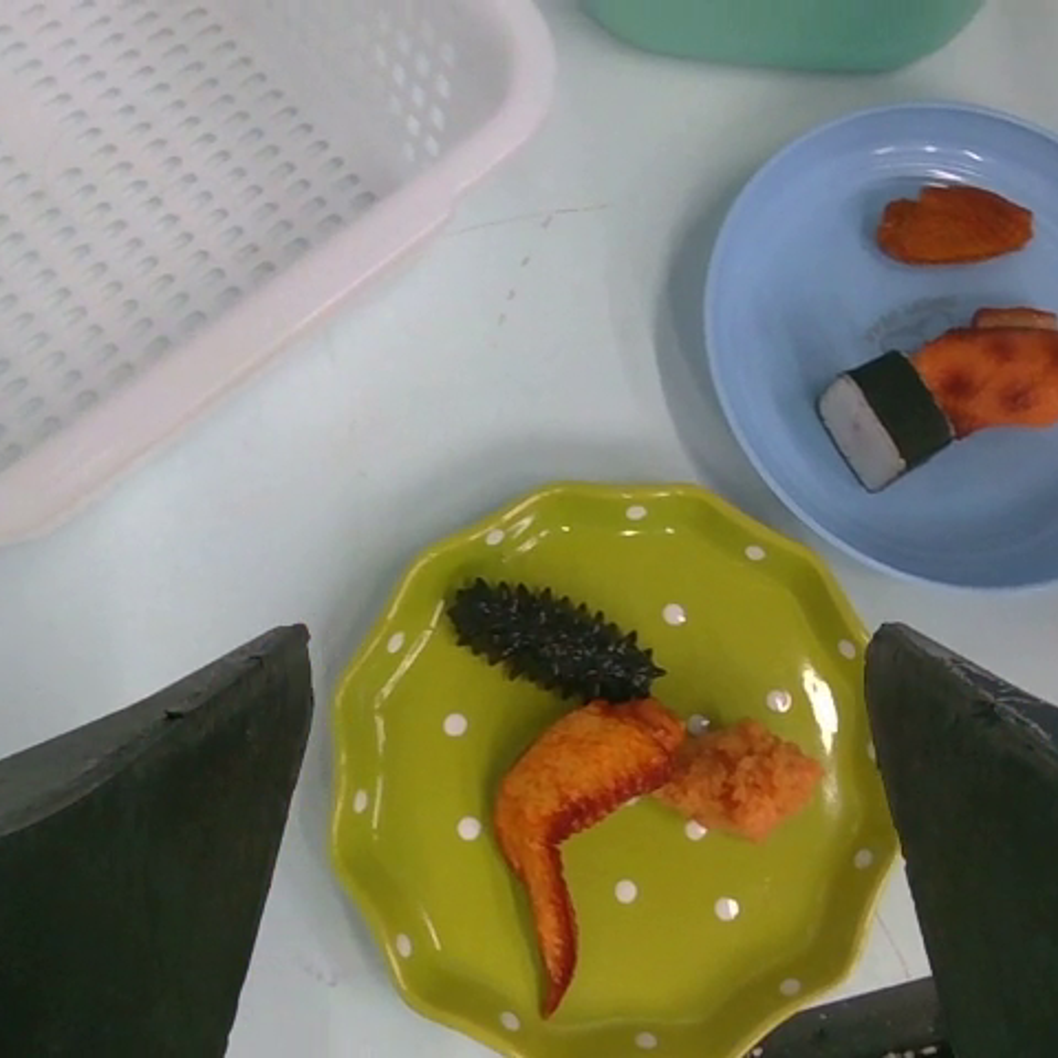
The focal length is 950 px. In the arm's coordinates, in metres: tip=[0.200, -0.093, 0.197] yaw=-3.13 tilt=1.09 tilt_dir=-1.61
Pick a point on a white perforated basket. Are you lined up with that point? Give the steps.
White perforated basket: at (23, 203)
Spot straight below the gripper: (544, 701)
Gap right in the picture ≈ -0.196 m
Gap up in the picture ≈ 0.183 m
Picture right, in the arm's axes = (cos(yaw), sin(yaw)) = (cos(-3.13), sin(-3.13)) = (-1.000, -0.012)
Picture up, in the arm's axes = (-sin(yaw), cos(yaw)) = (0.012, -1.000)
Move = gap right × picture right + gap up × picture up = -0.196 × (-1.000, -0.012) + 0.183 × (0.012, -1.000) = (0.198, -0.181) m
Target = tip + move = (0.200, -0.093) + (0.198, -0.181) = (0.398, -0.274) m
Length of the move = √(0.198² + (-0.181)²) = 0.268 m
Lined up (within 0.02 m)? 0.268 ≥ 0.02, so no
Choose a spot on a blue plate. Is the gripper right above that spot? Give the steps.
Blue plate: at (1028, 501)
Spot straight below the gripper: (544, 701)
Gap right in the picture ≈ 0.189 m
Gap up in the picture ≈ 0.076 m
Picture right, in the arm's axes = (cos(yaw), sin(yaw)) = (cos(-3.13), sin(-3.13)) = (-1.000, -0.012)
Picture up, in the arm's axes = (-sin(yaw), cos(yaw)) = (0.012, -1.000)
Move = gap right × picture right + gap up × picture up = 0.189 × (-1.000, -0.012) + 0.076 × (0.012, -1.000) = (-0.188, -0.078) m
Target = tip + move = (0.200, -0.093) + (-0.188, -0.078) = (0.012, -0.171) m
Length of the move = √((-0.188)² + (-0.078)²) = 0.204 m
Lined up (within 0.02 m)? 0.204 ≥ 0.02, so no
